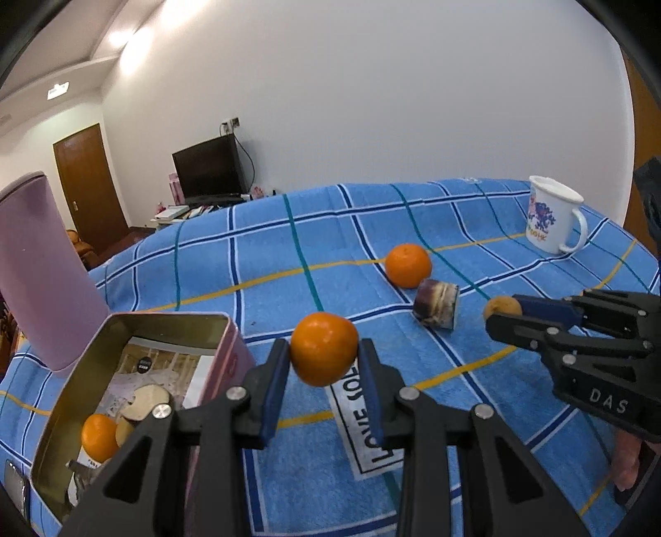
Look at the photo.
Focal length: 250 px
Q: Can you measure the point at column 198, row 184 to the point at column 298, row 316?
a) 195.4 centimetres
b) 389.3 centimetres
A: a) 195.4 centimetres
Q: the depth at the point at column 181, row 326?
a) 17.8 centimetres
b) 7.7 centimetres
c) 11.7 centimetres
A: a) 17.8 centimetres
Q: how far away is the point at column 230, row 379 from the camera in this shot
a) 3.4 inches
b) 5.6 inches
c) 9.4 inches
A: b) 5.6 inches
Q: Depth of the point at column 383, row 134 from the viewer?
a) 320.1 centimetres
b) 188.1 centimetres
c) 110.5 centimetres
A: c) 110.5 centimetres
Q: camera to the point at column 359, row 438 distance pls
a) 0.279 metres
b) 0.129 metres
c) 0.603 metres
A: b) 0.129 metres
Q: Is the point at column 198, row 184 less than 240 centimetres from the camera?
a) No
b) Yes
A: b) Yes
